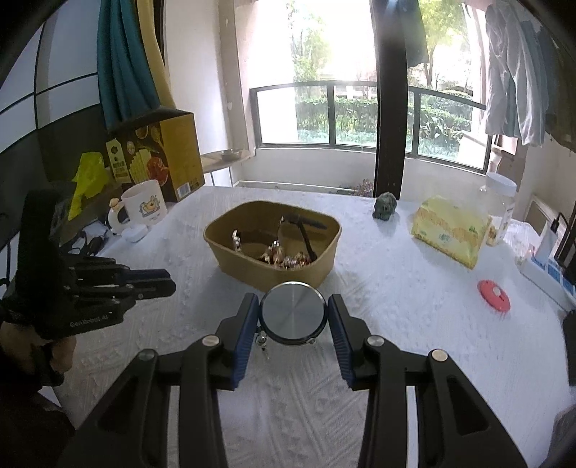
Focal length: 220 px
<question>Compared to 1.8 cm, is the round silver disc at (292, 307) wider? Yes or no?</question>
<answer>yes</answer>
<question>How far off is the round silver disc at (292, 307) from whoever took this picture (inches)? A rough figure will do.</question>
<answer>4 in</answer>
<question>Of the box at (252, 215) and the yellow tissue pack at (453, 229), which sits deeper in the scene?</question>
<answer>the box</answer>
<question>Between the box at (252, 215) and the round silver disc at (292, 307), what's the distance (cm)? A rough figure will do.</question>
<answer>25 cm</answer>
